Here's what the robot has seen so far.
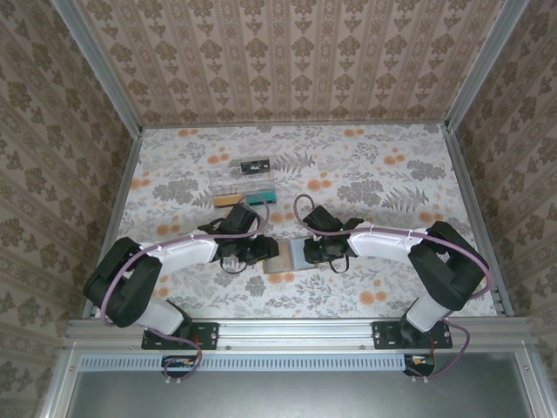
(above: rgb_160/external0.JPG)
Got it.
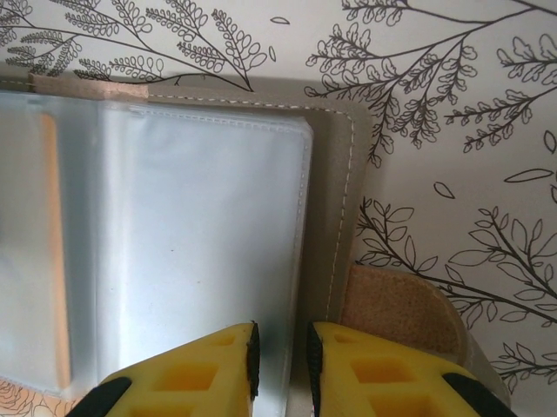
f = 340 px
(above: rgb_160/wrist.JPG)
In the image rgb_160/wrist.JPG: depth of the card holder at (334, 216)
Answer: approx. 84mm
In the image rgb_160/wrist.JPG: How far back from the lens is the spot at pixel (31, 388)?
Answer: approx. 121mm
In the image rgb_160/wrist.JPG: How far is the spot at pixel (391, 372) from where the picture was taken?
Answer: approx. 70mm
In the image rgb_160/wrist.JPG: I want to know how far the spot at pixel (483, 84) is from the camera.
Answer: approx. 76mm
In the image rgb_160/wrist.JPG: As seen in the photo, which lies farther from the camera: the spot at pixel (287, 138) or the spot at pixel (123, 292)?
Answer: the spot at pixel (123, 292)
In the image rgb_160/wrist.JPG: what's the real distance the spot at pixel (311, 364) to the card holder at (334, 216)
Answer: approx. 39mm
